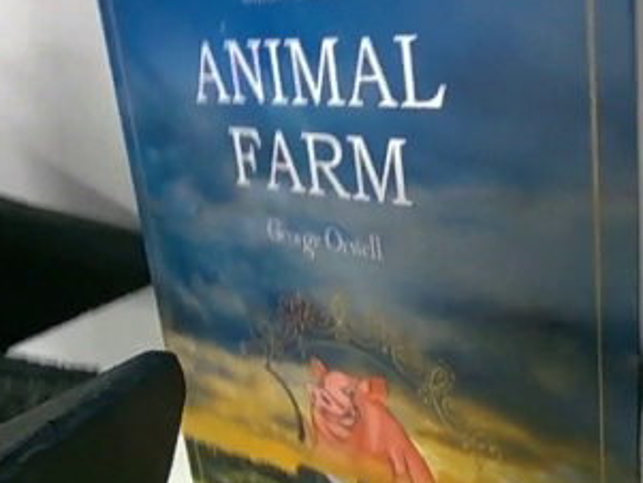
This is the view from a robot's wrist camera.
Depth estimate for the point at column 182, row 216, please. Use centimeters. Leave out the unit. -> 21.1
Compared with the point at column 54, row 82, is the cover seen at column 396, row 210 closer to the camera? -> yep
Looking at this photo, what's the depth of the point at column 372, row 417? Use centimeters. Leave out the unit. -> 18.0
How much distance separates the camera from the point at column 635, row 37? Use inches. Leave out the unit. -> 4.6
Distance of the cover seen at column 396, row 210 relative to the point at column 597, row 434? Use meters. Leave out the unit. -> 0.054
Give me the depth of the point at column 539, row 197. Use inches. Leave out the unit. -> 5.3
